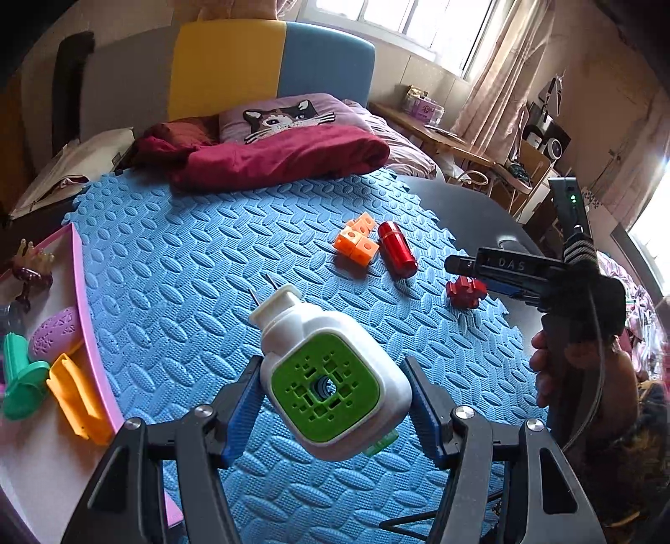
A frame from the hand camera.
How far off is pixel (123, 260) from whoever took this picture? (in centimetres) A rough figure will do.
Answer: Roughly 19cm.
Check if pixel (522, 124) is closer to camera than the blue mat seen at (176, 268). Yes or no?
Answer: no
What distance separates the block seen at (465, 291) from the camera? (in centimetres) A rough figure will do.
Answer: 25cm from the camera.
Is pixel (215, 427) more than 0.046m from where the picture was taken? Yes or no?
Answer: yes
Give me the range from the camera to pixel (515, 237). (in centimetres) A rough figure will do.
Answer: 53cm.
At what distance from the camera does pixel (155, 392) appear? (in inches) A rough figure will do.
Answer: It's roughly 5in from the lens.
